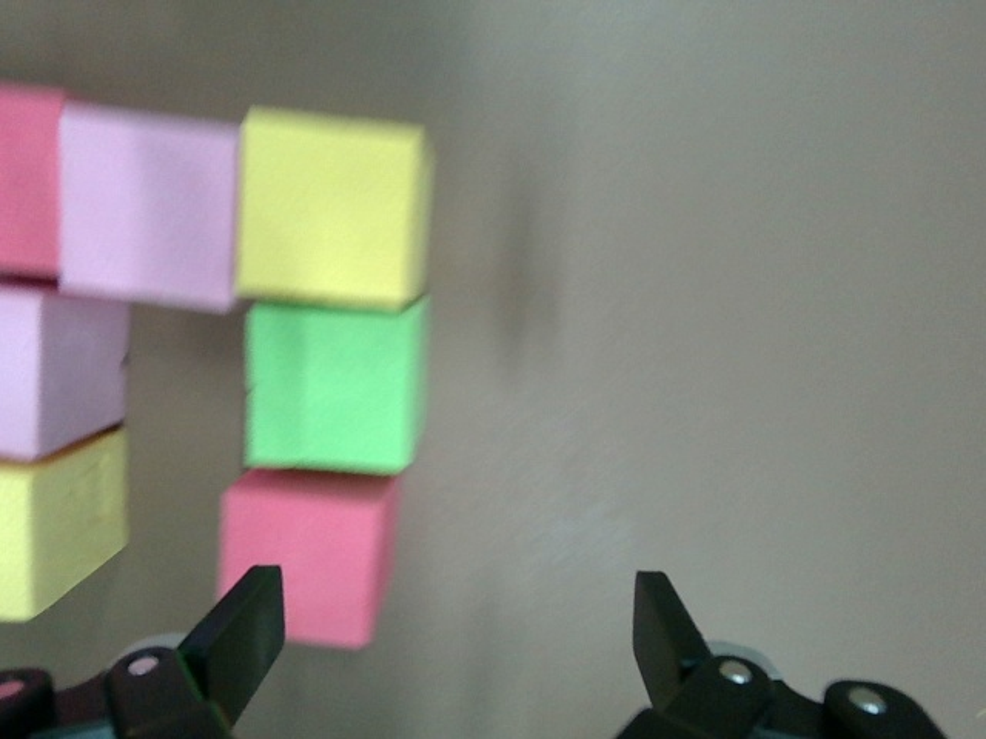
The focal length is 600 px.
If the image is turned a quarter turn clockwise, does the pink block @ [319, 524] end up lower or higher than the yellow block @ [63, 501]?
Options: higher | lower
lower
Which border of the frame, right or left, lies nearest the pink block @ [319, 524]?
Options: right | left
left
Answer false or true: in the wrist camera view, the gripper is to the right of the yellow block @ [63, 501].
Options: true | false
true
